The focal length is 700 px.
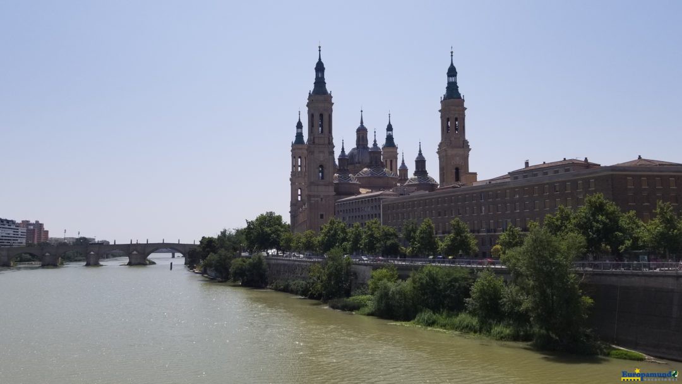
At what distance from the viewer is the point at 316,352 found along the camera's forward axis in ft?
166

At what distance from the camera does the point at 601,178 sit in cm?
7788

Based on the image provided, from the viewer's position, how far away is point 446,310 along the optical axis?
60406 mm

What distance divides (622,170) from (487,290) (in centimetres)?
3129

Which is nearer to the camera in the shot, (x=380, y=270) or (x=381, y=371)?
(x=381, y=371)

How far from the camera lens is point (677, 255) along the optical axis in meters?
57.8

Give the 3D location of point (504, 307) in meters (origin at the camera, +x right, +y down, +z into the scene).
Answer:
(12.20, 8.66, 52.53)

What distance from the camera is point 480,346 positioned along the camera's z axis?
165 feet

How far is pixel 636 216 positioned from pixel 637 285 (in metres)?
30.9

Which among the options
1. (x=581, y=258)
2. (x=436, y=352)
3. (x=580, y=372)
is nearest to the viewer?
(x=580, y=372)

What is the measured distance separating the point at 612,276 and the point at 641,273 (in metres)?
2.57

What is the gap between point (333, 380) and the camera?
138 ft

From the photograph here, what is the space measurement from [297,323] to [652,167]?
42.4 m

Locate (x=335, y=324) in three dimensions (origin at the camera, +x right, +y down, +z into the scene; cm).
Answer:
(-49, 1215, 6425)

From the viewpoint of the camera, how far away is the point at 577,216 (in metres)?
62.5

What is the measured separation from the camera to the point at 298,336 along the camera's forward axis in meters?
58.2

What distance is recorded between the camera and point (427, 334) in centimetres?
5662

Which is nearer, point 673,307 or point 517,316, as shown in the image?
point 673,307

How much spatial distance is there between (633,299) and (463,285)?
16732 millimetres

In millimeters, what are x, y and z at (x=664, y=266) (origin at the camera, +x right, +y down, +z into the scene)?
(21506, 4931, 46719)

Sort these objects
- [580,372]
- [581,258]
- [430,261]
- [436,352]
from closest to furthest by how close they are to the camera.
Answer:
[580,372] < [436,352] < [581,258] < [430,261]

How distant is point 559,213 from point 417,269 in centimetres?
1472
